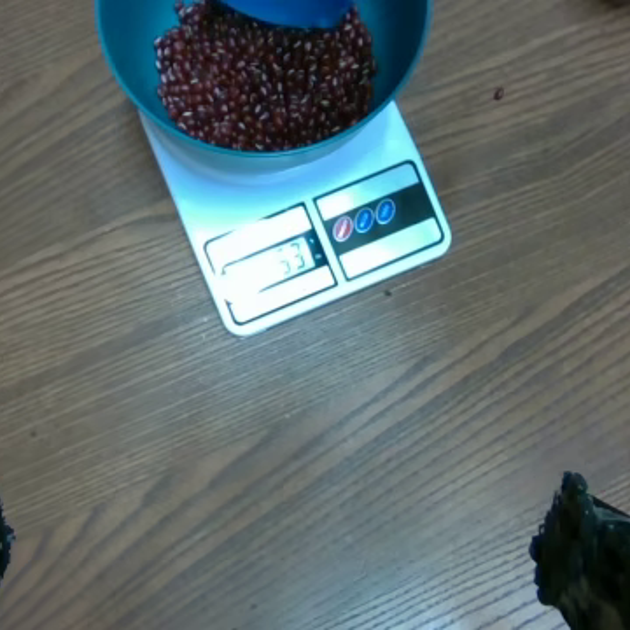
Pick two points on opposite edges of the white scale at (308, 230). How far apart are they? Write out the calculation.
Actual size ≈ 15.2 cm
Opposite edges: (185, 231), (411, 140)
Apparent size = √((411 - 185)² + (231 - 140)²) = 244 px
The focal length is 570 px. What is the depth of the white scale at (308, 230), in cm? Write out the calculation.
Depth = focal length · actual size / apparent size = 570 · 15.2 / 244 = 35.5 cm
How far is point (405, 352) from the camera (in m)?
0.363
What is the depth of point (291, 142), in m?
0.319
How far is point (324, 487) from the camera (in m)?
0.352
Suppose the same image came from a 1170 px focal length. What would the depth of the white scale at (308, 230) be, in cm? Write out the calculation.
Depth = focal length · actual size / apparent size = 1170 · 15.2 / 244 = 72.9 cm
